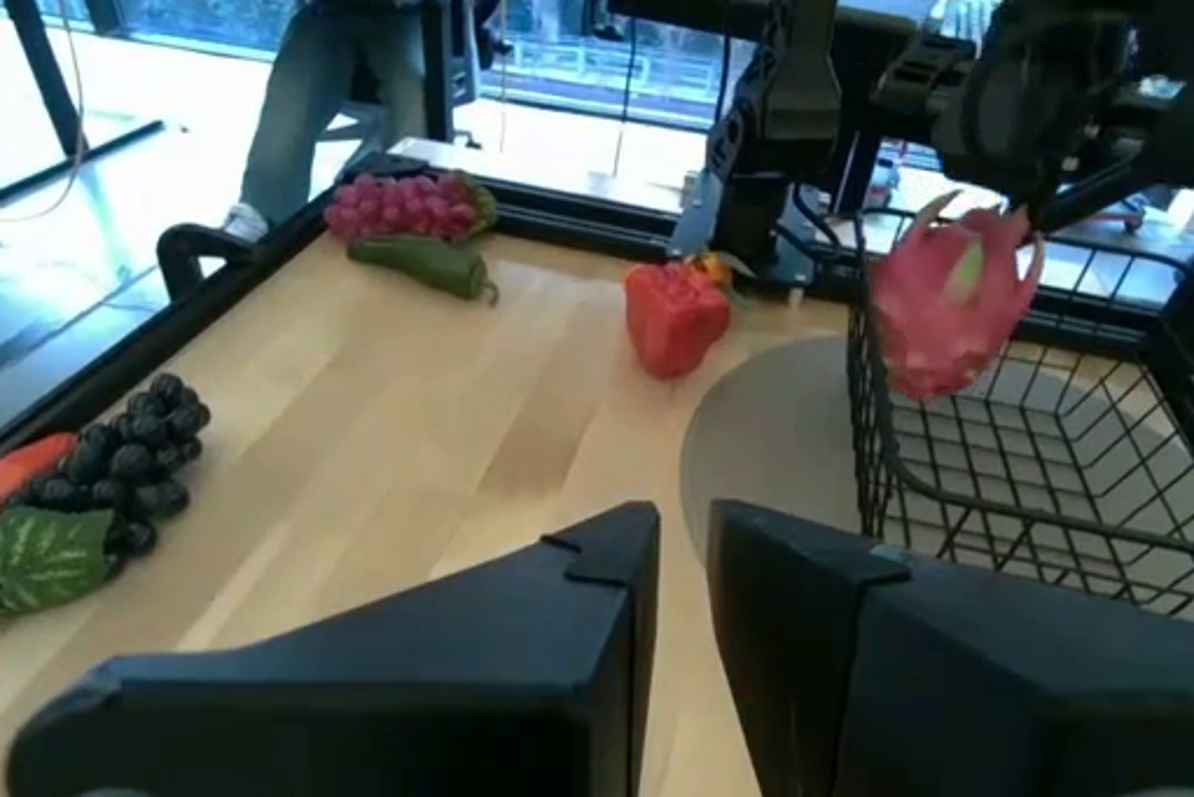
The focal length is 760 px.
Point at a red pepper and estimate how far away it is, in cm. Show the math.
Pixel: (678, 300)
Edges: (677, 265), (677, 375)
Apparent size = 375 - 265 = 110 px
Actual size: about 7.8 cm
Distance from the camera = focal length * actual size / apparent size = 760 * 7.8 / 110 = 53.9 cm
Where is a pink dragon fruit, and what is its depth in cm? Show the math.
Pixel: (952, 297)
Edges: (895, 247), (1005, 338)
Apparent size = sqrt((1005 - 895)^2 + (338 - 247)^2) = 143 px
Actual size: about 8.4 cm
Distance from the camera = focal length * actual size / apparent size = 760 * 8.4 / 143 = 44.6 cm
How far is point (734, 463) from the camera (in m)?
0.49
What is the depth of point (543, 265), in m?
0.67
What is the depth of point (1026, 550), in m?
0.46
